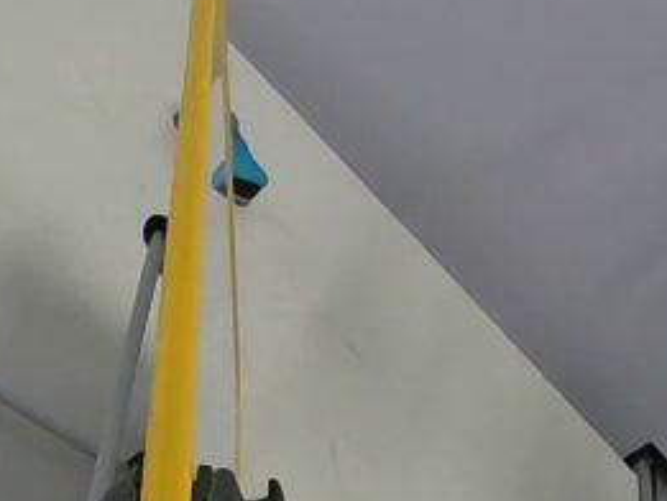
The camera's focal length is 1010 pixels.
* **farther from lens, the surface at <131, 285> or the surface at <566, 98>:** The surface at <566, 98>
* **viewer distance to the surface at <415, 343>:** 67.5cm
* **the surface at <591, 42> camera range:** 79.3cm
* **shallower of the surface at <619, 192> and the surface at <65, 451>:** The surface at <65, 451>
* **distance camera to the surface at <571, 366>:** 86.4cm
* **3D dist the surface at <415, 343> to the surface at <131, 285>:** 25.3cm
